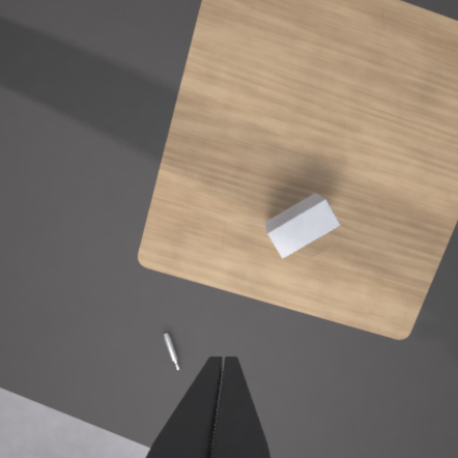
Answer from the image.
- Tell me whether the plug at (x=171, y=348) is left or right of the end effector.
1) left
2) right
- 1
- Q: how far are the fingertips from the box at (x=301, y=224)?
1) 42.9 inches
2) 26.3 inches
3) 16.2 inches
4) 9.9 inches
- 4
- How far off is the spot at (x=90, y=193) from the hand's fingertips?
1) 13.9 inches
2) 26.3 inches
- 1
